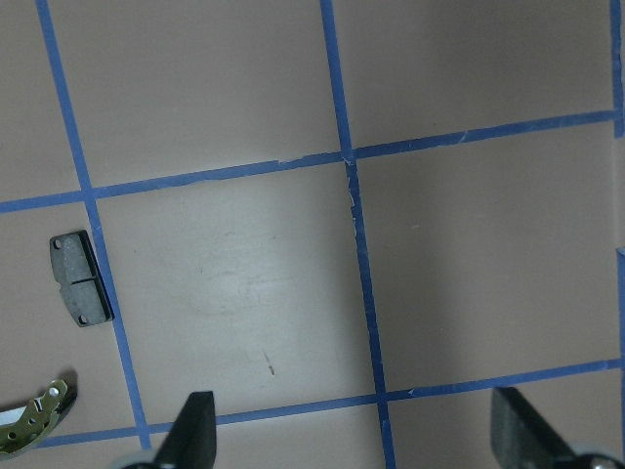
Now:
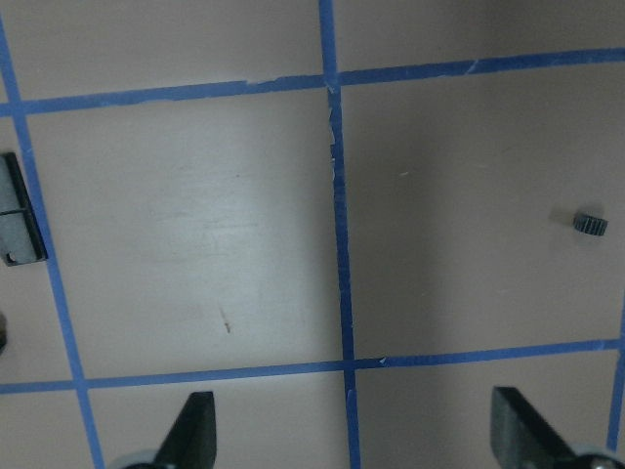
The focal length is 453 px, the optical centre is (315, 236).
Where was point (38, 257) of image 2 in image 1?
[107, 317]
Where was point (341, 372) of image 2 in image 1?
[375, 405]
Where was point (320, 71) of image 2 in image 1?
[338, 149]
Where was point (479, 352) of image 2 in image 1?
[496, 378]
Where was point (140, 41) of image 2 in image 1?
[190, 135]
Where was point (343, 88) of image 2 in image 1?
[358, 161]
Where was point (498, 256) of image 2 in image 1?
[503, 291]
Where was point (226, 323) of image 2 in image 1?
[270, 366]
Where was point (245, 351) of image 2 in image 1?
[287, 390]
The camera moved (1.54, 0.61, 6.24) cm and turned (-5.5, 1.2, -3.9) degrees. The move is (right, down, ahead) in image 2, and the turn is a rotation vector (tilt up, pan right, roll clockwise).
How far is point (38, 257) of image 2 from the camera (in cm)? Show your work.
Same point in image 1: (107, 317)
Lens distortion: small
Corrected for the turn = (107, 317) rotated by (5.5, -1.2, 3.9) degrees = (94, 259)
Parallax in x = 94 − 38 = 56 px
Pixels from centre = 94 − 315 = -221 px
Depth = (focal length × move right − pixels from centre × move ahead) / parallax = (453 × 1.54 − (-221) × 6.24) / 56 = (697.62 − (-1379.04)) / 56 = 2076.66 / 56 = 37.1 cm
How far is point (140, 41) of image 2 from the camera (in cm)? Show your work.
Same point in image 1: (190, 135)
Lens distortion: small
Corrected for the turn = (190, 135) rotated by (5.5, -1.2, 3.9) degrees = (185, 78)
Parallax in x = 185 − 140 = 45 px
Pixels from centre = 185 − 315 = -130 px
Depth = (focal length × move right − pixels from centre × move ahead) / parallax = (453 × 1.54 − (-130) × 6.24) / 45 = (697.62 − (-811.2)) / 45 = 1508.82 / 45 = 33.5 cm
